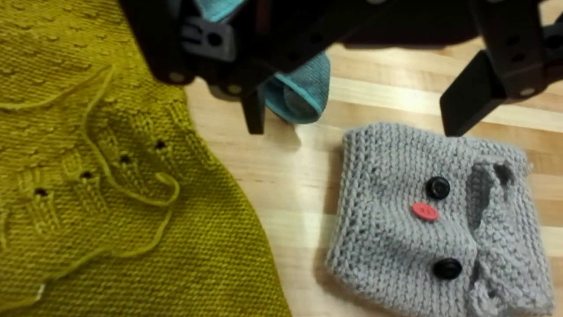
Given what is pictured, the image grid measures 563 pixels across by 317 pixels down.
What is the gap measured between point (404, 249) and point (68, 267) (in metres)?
0.201

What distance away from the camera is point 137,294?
179mm

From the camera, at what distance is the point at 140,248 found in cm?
18.6

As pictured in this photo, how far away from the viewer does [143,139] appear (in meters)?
0.201

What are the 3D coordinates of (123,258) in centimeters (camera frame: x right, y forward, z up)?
(-9.0, 18.2, -5.5)

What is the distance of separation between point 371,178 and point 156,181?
0.474 ft

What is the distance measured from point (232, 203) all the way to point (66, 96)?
123mm

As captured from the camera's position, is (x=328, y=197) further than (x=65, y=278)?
Yes

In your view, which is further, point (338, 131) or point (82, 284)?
point (338, 131)

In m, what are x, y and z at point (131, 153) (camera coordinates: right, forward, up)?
(-0.095, 0.200, 0.004)

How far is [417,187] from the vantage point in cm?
23.7

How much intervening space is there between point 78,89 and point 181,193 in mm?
93

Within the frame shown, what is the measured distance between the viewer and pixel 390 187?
0.760ft

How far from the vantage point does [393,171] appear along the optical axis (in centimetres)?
23.4

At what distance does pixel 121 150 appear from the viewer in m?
0.199

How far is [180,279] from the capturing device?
18.7cm

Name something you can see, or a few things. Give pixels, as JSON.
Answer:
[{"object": "grey cloth", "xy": [386, 229]}]
